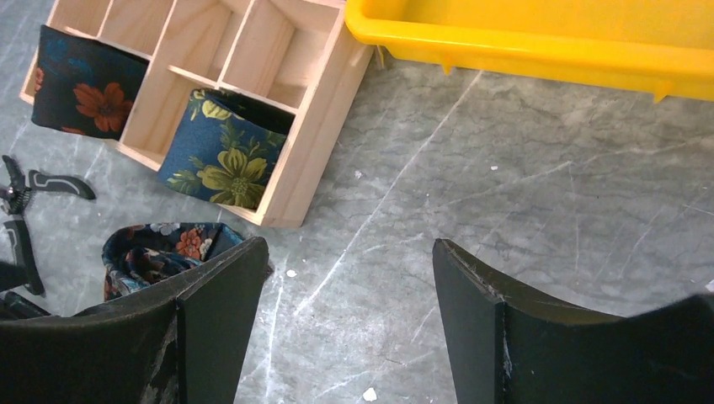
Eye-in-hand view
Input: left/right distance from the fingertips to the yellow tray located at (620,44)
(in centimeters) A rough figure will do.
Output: 13 centimeters to the right.
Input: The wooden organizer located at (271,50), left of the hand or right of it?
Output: Left.
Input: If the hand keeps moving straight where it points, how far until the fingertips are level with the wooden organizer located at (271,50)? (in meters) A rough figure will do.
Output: 0.20 meters.
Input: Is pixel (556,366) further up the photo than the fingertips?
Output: No.
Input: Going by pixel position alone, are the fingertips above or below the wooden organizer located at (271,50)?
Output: Below.
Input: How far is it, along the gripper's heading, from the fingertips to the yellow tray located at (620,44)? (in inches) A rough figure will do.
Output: 4 inches.
